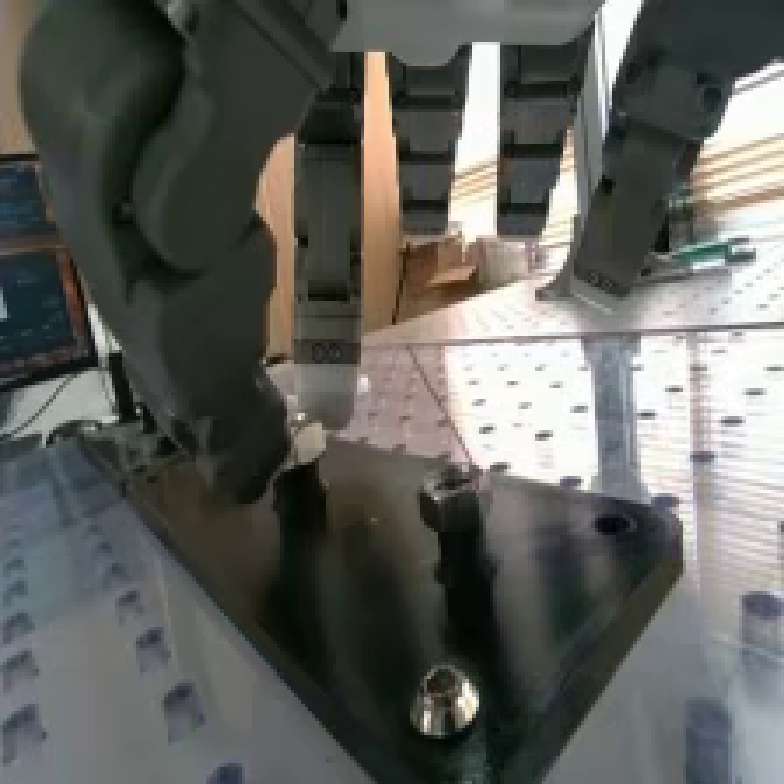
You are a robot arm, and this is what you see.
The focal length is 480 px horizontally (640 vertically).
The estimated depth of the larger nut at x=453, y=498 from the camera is 9 cm.
